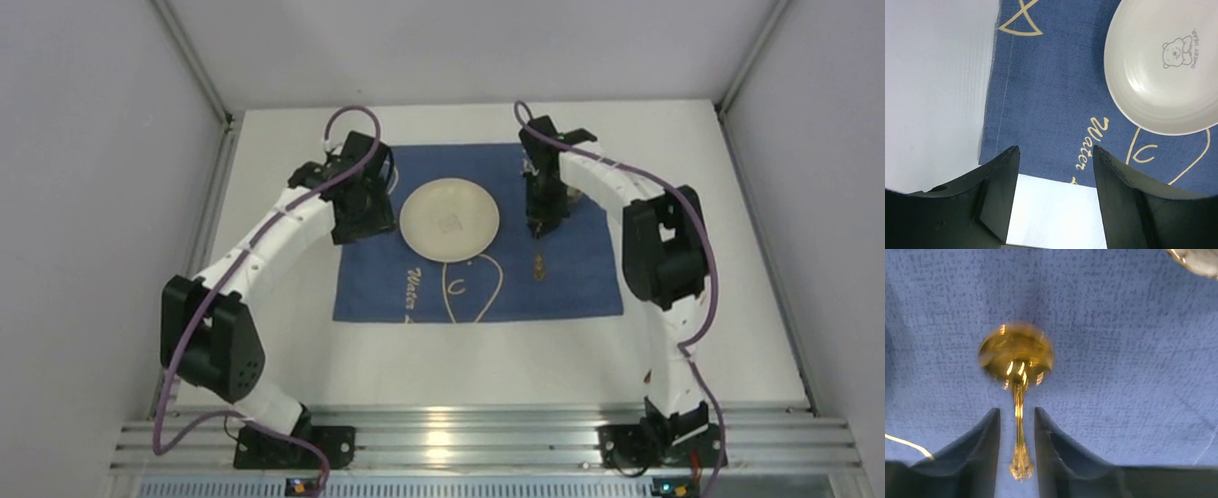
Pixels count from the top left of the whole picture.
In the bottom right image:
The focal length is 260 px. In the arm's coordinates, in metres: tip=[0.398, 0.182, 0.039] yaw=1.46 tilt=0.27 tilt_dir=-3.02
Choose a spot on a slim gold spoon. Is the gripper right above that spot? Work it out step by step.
Slim gold spoon: at (1015, 357)
Going straight down, the gripper lands at: (1017, 403)
Error right in the picture: about 0.000 m
Error up in the picture: about 0.036 m
Picture right, in the arm's axes = (cos(yaw), sin(yaw)) = (cos(1.46), sin(1.46)) = (0.111, 0.994)
Picture up, in the arm's axes = (-sin(yaw), cos(yaw)) = (-0.994, 0.111)
Move = error right * picture right + error up * picture up = 0.000 * (0.111, 0.994) + 0.036 * (-0.994, 0.111) = (-0.036, 0.004) m
Target = tip + move = (0.398, 0.182) + (-0.036, 0.004) = (0.362, 0.186) m
Distance to move = sqrt((-0.036)^2 + 0.004^2) = 0.036 m
Lined up (within 0.02 m)? 0.036 >= 0.02, so no
